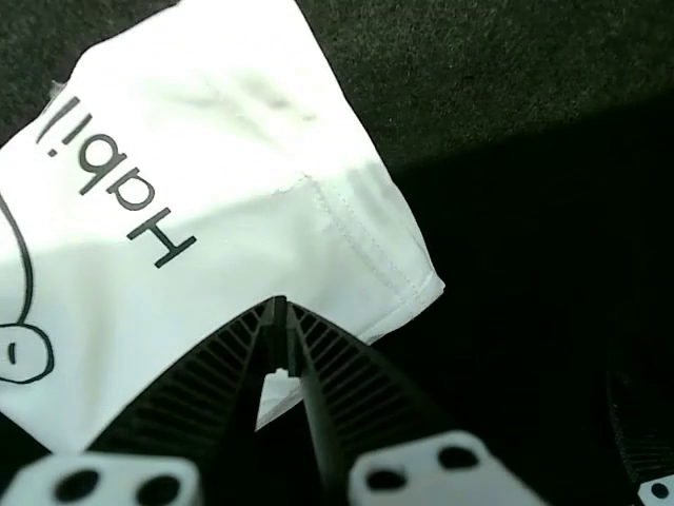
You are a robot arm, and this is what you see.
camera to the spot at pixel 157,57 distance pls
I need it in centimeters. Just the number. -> 16.1
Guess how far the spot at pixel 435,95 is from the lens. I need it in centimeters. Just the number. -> 16.7
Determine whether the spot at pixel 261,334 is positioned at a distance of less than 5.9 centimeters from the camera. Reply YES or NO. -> NO
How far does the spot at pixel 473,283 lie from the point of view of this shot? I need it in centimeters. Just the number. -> 18.6
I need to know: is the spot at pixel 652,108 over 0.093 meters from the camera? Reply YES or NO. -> YES
